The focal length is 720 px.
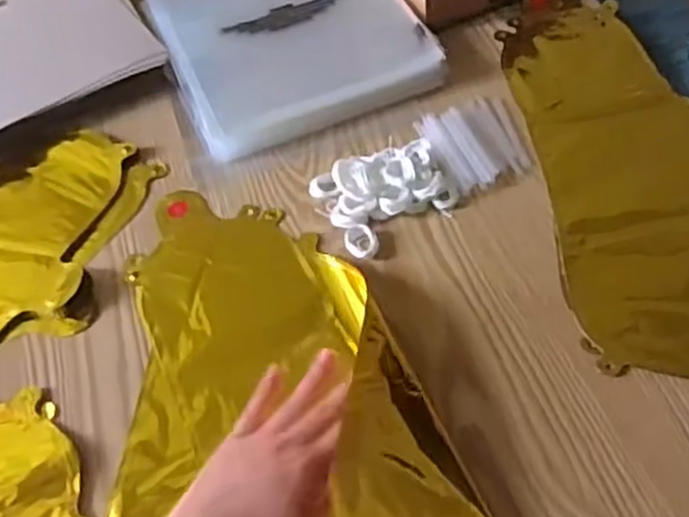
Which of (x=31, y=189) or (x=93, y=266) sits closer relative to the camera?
(x=93, y=266)

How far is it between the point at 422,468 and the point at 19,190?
0.415 m

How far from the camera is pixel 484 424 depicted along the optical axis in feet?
1.492

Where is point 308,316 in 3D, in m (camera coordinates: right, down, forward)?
(-0.024, 0.042, 0.516)

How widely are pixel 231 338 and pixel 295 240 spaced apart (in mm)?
91

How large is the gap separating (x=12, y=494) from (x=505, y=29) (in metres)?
0.549

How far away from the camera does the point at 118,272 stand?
55.9 cm

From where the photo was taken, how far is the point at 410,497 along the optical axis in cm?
39.8

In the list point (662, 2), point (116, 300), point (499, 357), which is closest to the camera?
point (499, 357)

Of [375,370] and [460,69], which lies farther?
[460,69]

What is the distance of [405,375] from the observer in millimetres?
453

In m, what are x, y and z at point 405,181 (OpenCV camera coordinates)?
(0.048, -0.058, 0.556)

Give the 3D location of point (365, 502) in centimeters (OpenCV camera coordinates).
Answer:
(1.2, 13.3, 38.9)

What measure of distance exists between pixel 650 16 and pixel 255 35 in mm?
392

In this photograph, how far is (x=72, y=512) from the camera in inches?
17.93

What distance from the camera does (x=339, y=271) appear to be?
1.722 feet

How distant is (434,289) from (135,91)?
1.117 feet

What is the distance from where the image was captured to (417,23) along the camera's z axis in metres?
0.648

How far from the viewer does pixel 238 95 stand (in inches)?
25.03

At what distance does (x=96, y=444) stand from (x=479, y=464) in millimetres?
248

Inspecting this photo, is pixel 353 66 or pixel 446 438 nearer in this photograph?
pixel 446 438

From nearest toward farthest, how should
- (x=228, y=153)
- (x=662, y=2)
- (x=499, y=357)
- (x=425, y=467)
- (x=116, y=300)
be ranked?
(x=425, y=467) < (x=499, y=357) < (x=116, y=300) < (x=228, y=153) < (x=662, y=2)

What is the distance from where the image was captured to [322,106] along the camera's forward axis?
63.0cm
